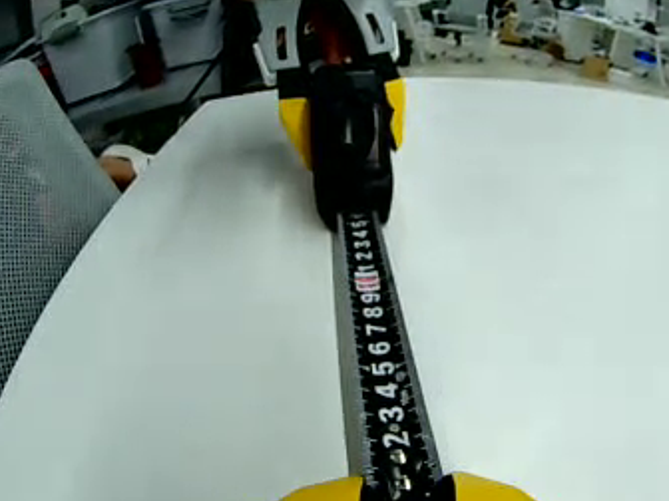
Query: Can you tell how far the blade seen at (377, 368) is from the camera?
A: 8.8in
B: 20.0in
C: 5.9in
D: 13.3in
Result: C
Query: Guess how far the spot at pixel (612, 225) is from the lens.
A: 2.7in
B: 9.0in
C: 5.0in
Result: B
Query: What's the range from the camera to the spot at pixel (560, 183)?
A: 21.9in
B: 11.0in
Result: B
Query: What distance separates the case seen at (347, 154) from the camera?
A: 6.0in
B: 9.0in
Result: B
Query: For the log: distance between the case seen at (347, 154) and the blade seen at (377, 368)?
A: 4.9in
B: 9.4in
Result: A
